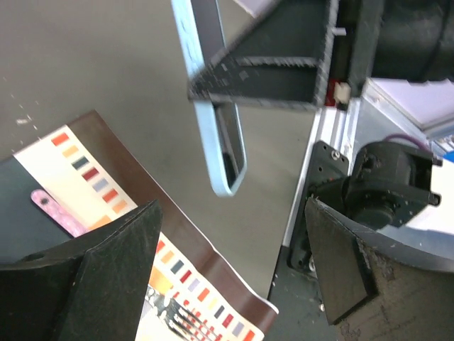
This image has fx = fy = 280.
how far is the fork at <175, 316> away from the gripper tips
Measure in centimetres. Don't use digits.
eighteen centimetres
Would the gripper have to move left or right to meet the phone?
left
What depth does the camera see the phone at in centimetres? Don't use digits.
sixteen centimetres
